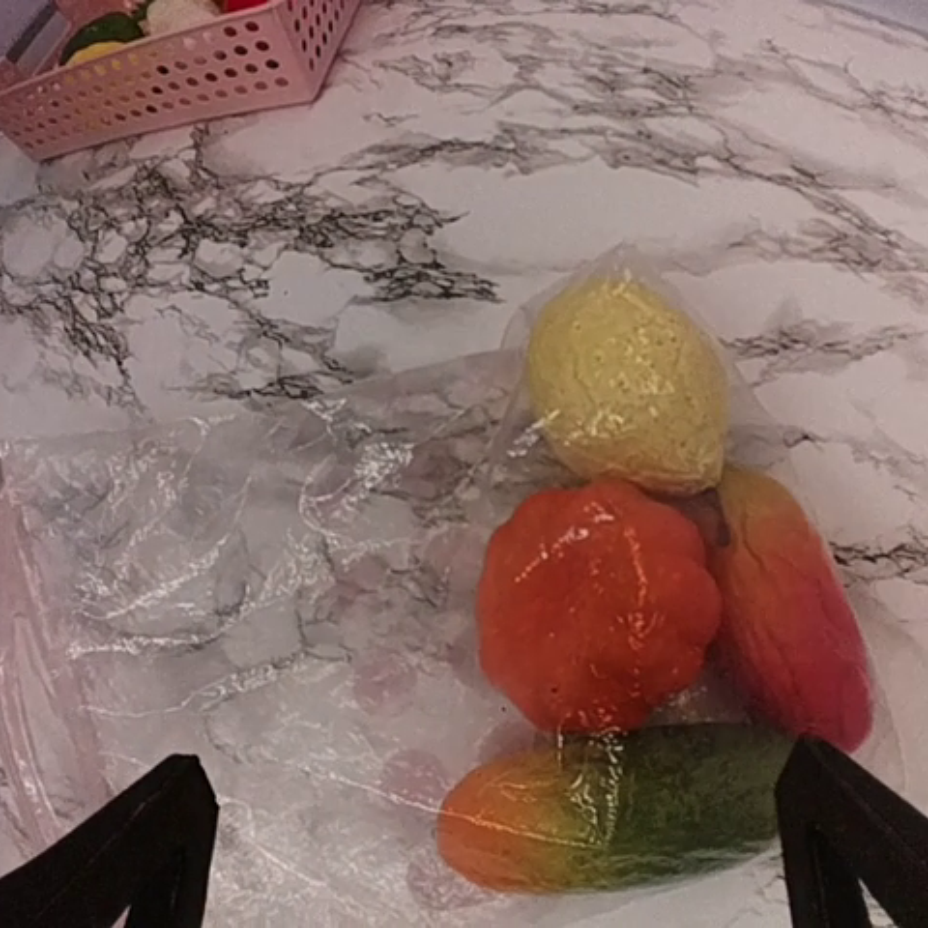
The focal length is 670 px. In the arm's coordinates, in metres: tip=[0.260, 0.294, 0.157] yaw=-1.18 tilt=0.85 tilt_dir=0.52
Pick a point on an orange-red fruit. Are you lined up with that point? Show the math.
Orange-red fruit: at (789, 646)
Going straight down, the gripper lands at: (540, 753)
Error right in the image ≈ 0.077 m
Error up in the image ≈ 0.027 m
Image right, in the arm's axes = (cos(yaw), sin(yaw)) = (cos(-1.18), sin(-1.18)) = (0.381, -0.925)
Image up, in the arm's axes = (-sin(yaw), cos(yaw)) = (0.925, 0.381)
Move = error right · image right + error up · image up = 0.077 · (0.381, -0.925) + 0.027 · (0.925, 0.381) = (0.054, -0.061) m
Target = tip + move = (0.260, 0.294) + (0.054, -0.061) = (0.314, 0.233) m
Distance to move = √(0.054² + (-0.061)²) = 0.081 m
Lined up (within 0.02 m)? 0.081 ≥ 0.02, so no
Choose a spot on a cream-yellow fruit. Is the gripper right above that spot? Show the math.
Cream-yellow fruit: at (625, 377)
Going straight down, the gripper lands at: (540, 753)
Error right in the image ≈ 0.031 m
Error up in the image ≈ 0.112 m
Image right, in the arm's axes = (cos(yaw), sin(yaw)) = (cos(-1.18), sin(-1.18)) = (0.381, -0.925)
Image up, in the arm's axes = (-sin(yaw), cos(yaw)) = (0.925, 0.381)
Move = error right · image right + error up · image up = 0.031 · (0.381, -0.925) + 0.112 · (0.925, 0.381) = (0.115, 0.014) m
Target = tip + move = (0.260, 0.294) + (0.115, 0.014) = (0.375, 0.308) m
Distance to move = √(0.115² + 0.014²) = 0.116 m
Lined up (within 0.02 m)? 0.116 ≥ 0.02, so no
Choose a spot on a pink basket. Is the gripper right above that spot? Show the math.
Pink basket: at (256, 58)
Going straight down, the gripper lands at: (540, 753)
Error right in the image ≈ -0.151 m
Error up in the image ≈ 0.360 m
Image right, in the arm's axes = (cos(yaw), sin(yaw)) = (cos(-1.18), sin(-1.18)) = (0.381, -0.925)
Image up, in the arm's axes = (-sin(yaw), cos(yaw)) = (0.925, 0.381)
Move = error right · image right + error up · image up = -0.151 · (0.381, -0.925) + 0.360 · (0.925, 0.381) = (0.275, 0.277) m
Target = tip + move = (0.260, 0.294) + (0.275, 0.277) = (0.535, 0.571) m
Distance to move = √(0.275² + 0.277²) = 0.390 m
Lined up (within 0.02 m)? 0.390 ≥ 0.02, so no
